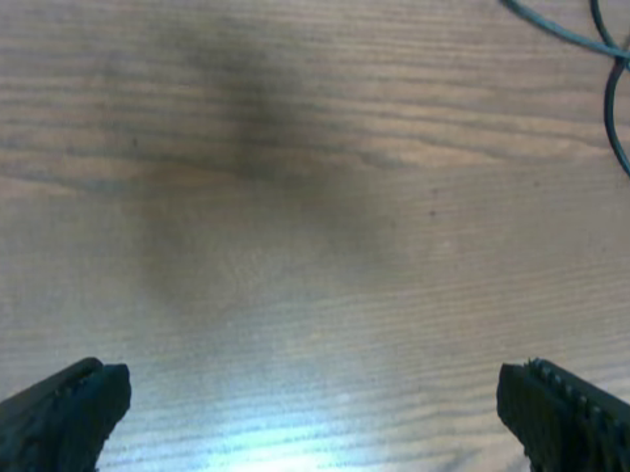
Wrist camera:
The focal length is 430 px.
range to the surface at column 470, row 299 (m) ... 0.273
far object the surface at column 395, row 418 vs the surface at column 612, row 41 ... surface at column 612, row 41
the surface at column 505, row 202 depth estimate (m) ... 0.290
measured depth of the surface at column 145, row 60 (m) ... 0.252
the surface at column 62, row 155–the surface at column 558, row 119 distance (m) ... 0.331
